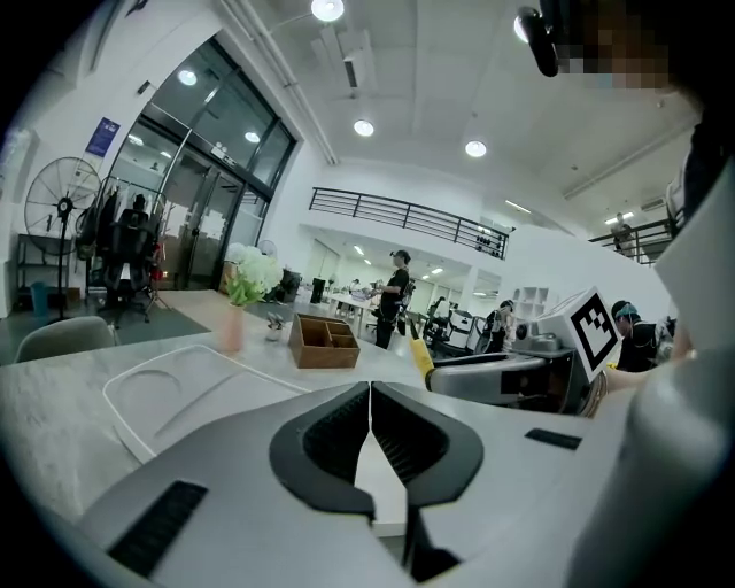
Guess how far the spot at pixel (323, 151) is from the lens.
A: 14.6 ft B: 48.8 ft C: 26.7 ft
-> A
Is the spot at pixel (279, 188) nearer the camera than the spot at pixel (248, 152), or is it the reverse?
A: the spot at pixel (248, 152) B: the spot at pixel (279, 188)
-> A
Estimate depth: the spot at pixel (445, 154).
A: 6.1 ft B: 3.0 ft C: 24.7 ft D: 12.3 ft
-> D
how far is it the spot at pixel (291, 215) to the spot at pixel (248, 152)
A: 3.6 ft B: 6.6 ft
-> B
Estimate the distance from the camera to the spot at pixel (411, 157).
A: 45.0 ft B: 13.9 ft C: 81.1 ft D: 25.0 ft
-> B
